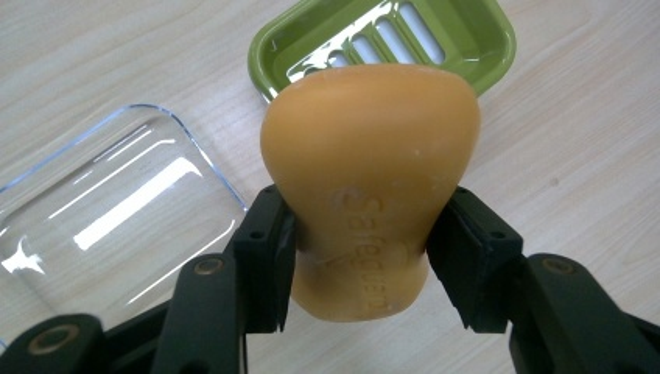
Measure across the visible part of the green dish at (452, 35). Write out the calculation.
Real span ≈ 13.9 cm
Opposite edges: (249, 52), (515, 42)
Span in the image = √((515 - 249)² + (52 - 42)²) = 266 px
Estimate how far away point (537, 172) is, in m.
0.228
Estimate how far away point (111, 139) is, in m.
0.191
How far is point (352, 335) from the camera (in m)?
0.218
